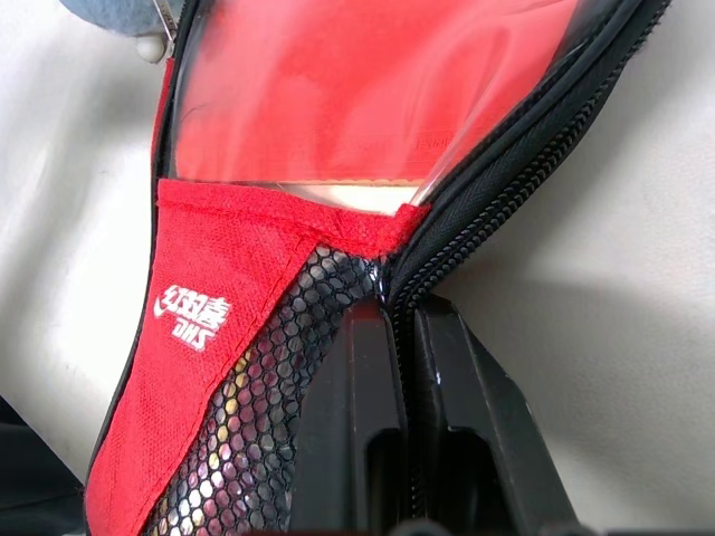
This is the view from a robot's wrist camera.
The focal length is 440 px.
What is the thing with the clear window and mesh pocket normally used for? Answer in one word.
Storage
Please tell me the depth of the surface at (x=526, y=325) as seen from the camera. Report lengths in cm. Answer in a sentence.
The surface at (x=526, y=325) sits 9.7 cm from the camera.
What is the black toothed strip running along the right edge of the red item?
It is a black zipper.
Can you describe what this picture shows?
A black gripper is pinching the zippered edge of a red and black case with a clear window, a mesh pocket and a white DHS logo, on a pale surface.
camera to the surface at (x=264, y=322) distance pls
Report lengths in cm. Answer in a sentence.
The surface at (x=264, y=322) lies at roughly 10.7 cm from the camera.
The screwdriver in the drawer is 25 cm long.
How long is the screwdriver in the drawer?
The screwdriver in the drawer is 25 cm long.
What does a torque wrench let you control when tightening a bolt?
The tightening torque applied
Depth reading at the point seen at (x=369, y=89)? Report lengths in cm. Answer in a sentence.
Measured from the camera, the point seen at (x=369, y=89) is 11.9 cm away.
